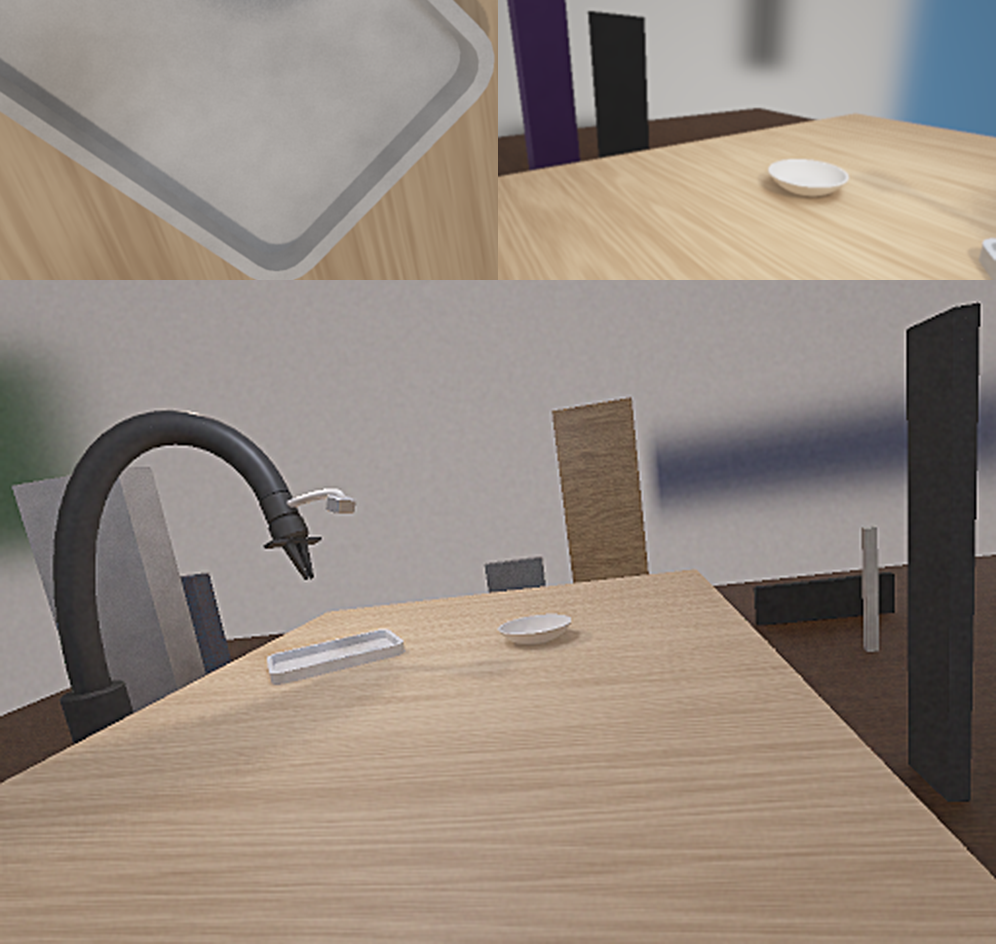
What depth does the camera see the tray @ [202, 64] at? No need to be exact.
239 mm
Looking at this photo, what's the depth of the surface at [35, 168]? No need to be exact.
247 mm
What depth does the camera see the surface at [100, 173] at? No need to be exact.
233 mm
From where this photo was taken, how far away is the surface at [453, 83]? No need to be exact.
258 mm
